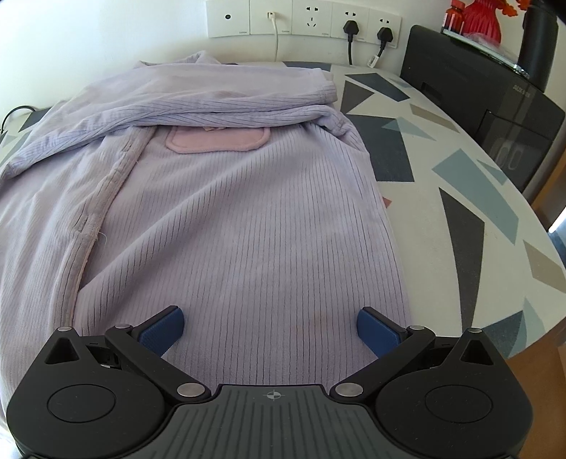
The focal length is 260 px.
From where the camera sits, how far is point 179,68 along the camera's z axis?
0.311 m

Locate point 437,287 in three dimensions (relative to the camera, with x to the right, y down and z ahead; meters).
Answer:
(0.113, 0.040, 0.170)

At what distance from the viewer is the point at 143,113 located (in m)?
0.233

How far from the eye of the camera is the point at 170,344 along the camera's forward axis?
10.7cm

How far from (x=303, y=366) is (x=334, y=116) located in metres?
0.226

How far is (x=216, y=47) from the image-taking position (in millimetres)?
455

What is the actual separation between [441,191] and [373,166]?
0.076 metres

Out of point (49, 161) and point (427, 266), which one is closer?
point (427, 266)

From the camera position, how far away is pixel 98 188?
18.1 centimetres

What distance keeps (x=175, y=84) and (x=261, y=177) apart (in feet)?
0.601

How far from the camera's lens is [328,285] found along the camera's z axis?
160 millimetres

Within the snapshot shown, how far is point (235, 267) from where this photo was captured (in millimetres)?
165

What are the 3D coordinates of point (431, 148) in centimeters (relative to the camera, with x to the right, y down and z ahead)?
(18.9, -10.6, 29.6)

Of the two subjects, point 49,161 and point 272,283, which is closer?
point 272,283

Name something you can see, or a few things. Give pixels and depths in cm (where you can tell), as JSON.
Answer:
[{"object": "black box", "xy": [499, 104]}, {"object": "patterned table", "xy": [463, 212], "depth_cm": 22.4}, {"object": "pink pocket", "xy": [216, 139], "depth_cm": 25.1}, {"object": "lilac ribbed garment", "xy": [247, 220], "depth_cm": 19.0}]

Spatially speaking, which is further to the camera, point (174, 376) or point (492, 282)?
point (492, 282)

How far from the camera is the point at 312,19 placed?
0.434 m

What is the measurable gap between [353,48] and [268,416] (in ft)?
2.148
